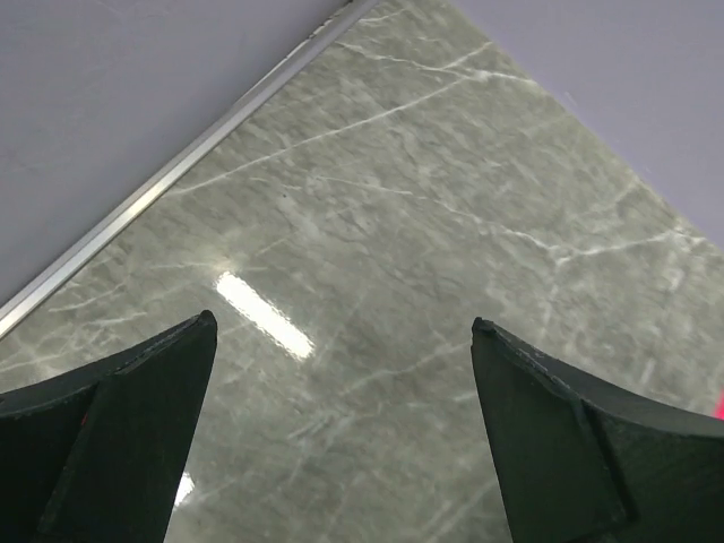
point (108,62) depth (from camera) (cm): 27.3
point (109,241) depth (from camera) (cm): 35.9
point (534,477) depth (from camera) (cm): 9.5
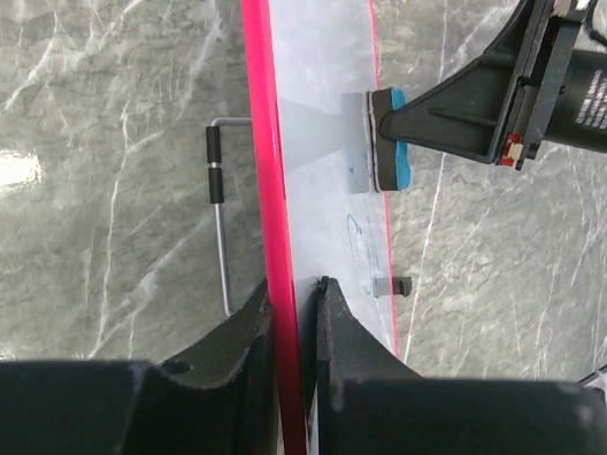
point (432,351) depth (from camera) (cm): 45.9
point (147,313) depth (from camera) (cm): 32.3
point (450,53) depth (from camera) (cm): 45.7
